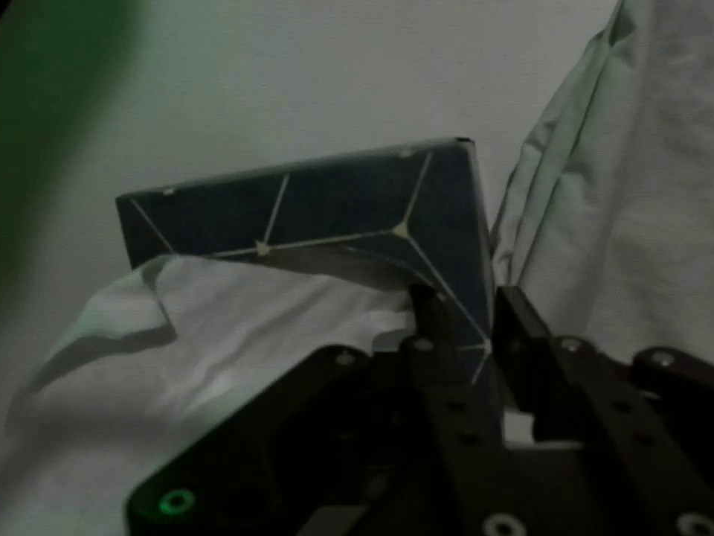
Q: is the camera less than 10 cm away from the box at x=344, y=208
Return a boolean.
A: false
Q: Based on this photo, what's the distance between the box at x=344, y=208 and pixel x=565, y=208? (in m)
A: 0.092 m
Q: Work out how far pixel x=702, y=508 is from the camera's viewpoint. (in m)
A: 0.071 m
